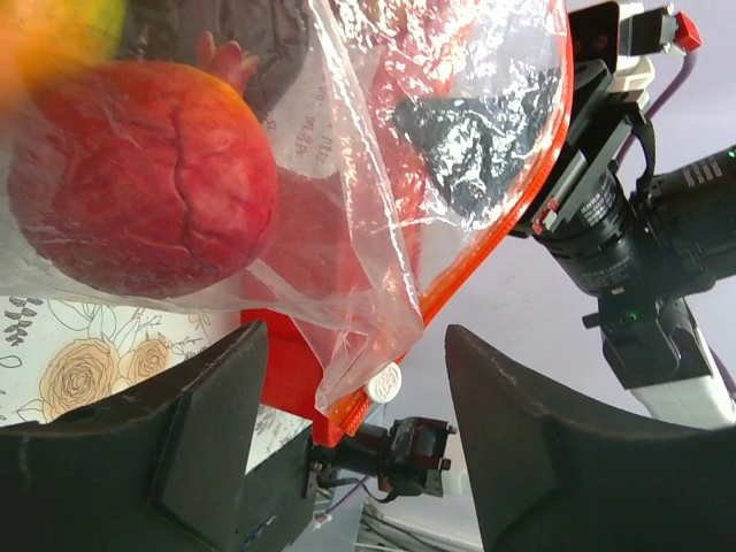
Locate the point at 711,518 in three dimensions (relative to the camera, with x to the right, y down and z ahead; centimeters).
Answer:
(3.3, 2.2, 4.1)

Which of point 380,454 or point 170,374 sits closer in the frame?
point 170,374

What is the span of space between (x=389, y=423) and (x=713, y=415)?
0.608 m

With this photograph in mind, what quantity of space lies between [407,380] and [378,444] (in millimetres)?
320

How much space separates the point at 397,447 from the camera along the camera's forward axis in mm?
535

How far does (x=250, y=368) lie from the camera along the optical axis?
128mm

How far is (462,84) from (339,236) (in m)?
0.050

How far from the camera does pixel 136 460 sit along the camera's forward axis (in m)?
0.063

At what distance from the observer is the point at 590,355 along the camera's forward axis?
0.762 metres

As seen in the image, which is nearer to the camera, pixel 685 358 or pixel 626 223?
pixel 626 223

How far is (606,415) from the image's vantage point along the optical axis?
0.242ft

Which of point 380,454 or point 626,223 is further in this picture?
point 380,454

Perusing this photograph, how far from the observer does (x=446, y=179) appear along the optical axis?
0.397 ft

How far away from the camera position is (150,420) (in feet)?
0.231

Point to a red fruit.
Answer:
(138, 178)

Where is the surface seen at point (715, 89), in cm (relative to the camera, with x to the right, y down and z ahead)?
(57.1, -30.5, 71.3)

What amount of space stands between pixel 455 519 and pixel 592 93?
795 millimetres

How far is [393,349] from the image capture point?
13.8 cm
